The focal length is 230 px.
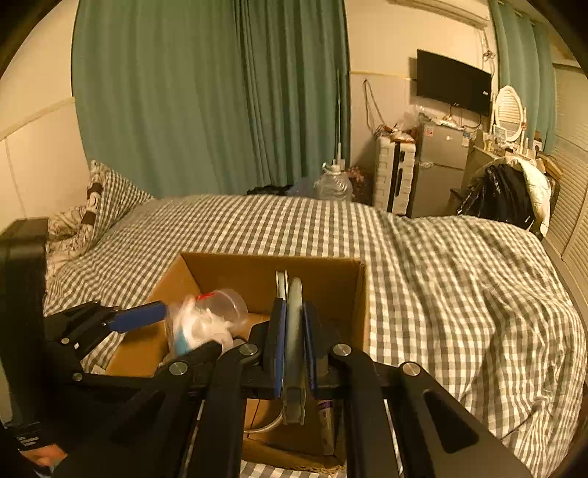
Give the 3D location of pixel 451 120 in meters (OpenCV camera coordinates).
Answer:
(1.283, -1.035, 1.304)

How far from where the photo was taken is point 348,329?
254 mm

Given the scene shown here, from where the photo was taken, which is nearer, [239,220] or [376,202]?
[239,220]

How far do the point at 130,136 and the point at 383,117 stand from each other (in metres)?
1.772

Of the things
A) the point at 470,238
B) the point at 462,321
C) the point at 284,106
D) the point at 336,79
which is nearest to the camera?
the point at 462,321

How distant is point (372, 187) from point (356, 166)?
0.347 m

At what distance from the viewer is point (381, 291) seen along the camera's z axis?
12.07 inches

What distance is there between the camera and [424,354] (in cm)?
22.5

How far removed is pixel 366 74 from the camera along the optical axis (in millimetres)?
1372

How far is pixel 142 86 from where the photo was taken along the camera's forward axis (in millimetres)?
696

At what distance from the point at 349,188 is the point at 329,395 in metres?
1.503

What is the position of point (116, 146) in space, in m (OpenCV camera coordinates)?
(-0.776, -0.436, 0.691)

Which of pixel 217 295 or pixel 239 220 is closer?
pixel 217 295

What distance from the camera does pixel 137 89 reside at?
2.210 feet

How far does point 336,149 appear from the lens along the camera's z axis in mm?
1876

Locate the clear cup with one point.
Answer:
(228, 305)

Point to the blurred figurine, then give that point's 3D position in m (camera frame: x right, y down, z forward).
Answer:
[195, 331], at (-0.101, 0.087, 0.205)

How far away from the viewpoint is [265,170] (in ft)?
6.912

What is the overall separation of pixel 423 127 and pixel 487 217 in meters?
0.795
